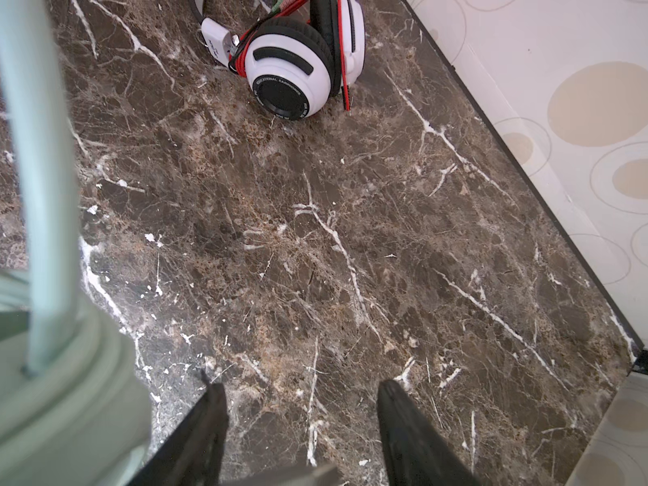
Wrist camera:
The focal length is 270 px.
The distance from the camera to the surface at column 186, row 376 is 285 mm.
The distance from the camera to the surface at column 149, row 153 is 296 mm.
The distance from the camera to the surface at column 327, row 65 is 279 mm.
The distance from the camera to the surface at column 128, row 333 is 272 mm.
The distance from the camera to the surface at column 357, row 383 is 342 mm.
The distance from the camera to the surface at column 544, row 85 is 409 mm.
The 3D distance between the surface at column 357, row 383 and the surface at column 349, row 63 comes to 344 mm.
